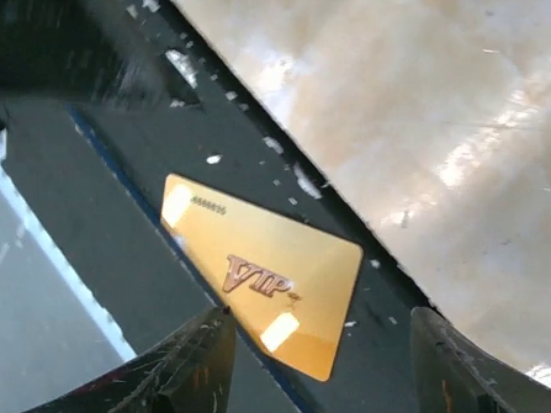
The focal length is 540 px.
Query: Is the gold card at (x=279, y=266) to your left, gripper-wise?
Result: Yes
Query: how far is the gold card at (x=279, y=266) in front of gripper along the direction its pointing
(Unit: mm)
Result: 38
